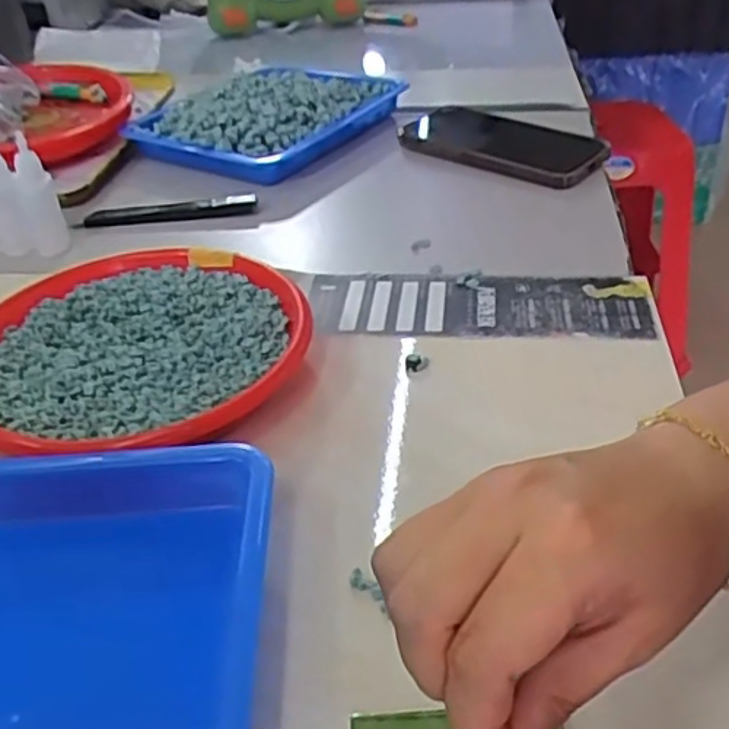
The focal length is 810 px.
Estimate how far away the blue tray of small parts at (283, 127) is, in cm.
68.9
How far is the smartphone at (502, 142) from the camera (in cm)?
65.6
